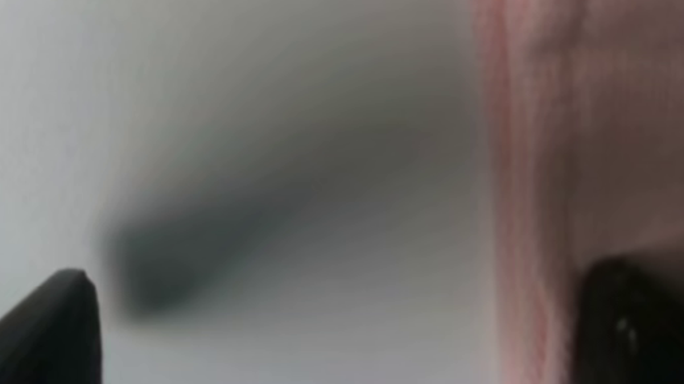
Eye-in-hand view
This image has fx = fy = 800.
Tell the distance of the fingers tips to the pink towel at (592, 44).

approx. 5.4 centimeters

